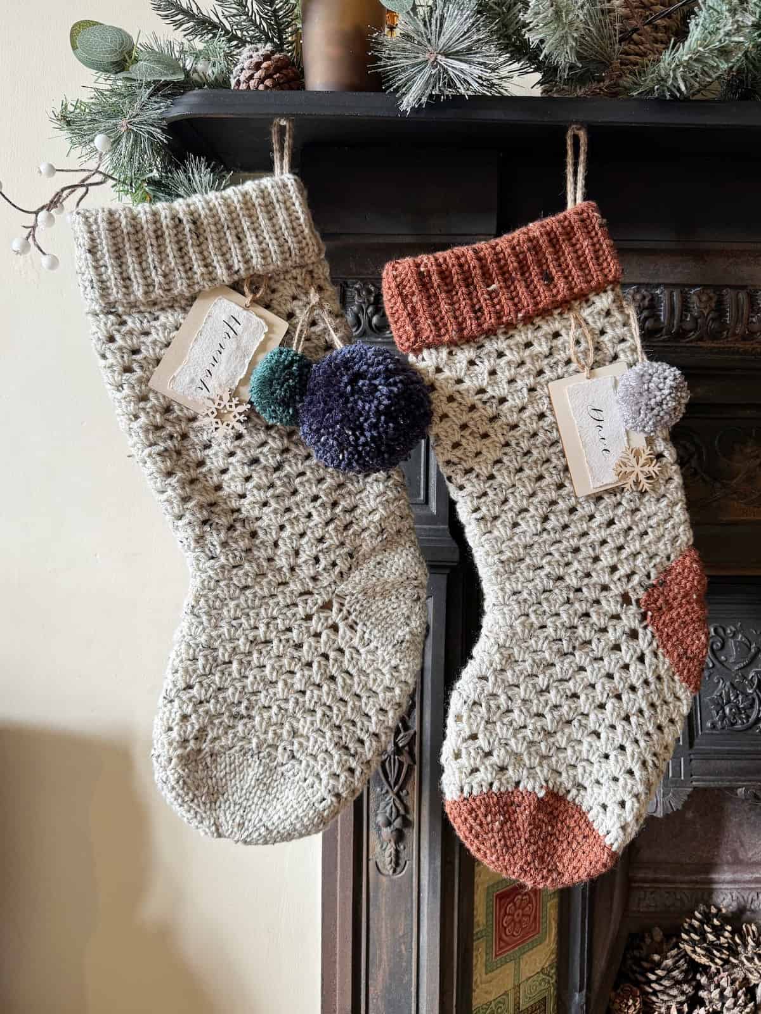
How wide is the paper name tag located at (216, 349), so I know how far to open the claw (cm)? About 7.5 cm across.
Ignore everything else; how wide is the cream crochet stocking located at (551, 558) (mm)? 155 mm or so.
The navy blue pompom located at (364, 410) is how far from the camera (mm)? About 745 mm from the camera.
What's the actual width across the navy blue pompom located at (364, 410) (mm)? About 93 mm.
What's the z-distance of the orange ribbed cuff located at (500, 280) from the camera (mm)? It's about 793 mm away.
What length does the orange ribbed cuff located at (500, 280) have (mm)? It measures roughly 174 mm.
